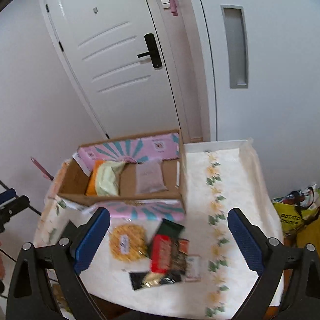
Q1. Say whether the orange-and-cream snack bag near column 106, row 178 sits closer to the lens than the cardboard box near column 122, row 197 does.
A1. No.

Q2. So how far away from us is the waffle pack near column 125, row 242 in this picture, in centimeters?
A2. 27.1 cm.

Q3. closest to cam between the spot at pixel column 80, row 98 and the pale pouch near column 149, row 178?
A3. The pale pouch near column 149, row 178.

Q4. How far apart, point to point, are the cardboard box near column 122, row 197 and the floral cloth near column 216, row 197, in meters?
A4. 0.206 m.

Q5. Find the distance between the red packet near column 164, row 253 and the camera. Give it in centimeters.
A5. 23.8 cm.

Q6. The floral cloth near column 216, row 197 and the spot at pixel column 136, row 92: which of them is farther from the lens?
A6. The spot at pixel column 136, row 92.

